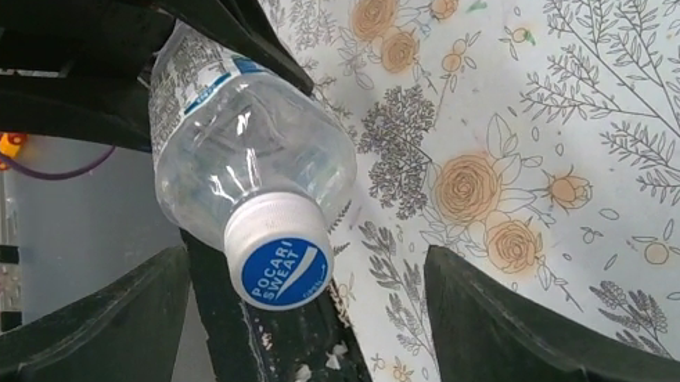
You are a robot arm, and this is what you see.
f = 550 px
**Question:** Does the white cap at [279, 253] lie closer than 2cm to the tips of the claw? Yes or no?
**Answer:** yes

